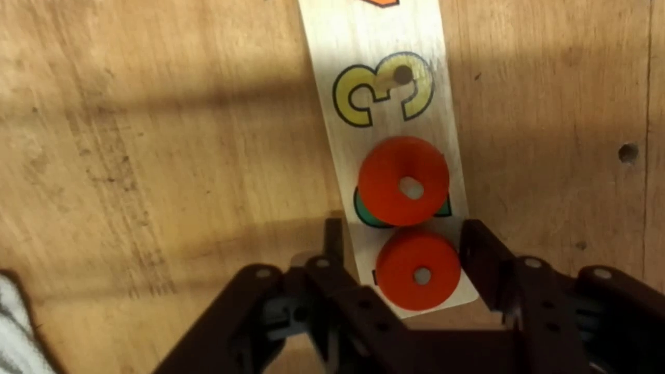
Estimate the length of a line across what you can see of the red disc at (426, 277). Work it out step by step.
Actual span ≈ 3.5 cm
Edge pixels: (388, 240), (447, 298)
Span in pixels = sqrt((447 - 388)^2 + (298 - 240)^2) = 83 px
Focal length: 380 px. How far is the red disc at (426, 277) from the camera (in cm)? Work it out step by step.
Distance = focal length * actual span / span in pixels = 380 * 3.5 / 83 = 16.0 cm
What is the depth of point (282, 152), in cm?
16.8
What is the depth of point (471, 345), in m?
0.090
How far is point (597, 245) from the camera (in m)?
0.191
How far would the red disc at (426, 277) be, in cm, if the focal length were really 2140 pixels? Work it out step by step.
Distance = focal length * actual span / span in pixels = 2140 * 3.5 / 83 = 90.2 cm
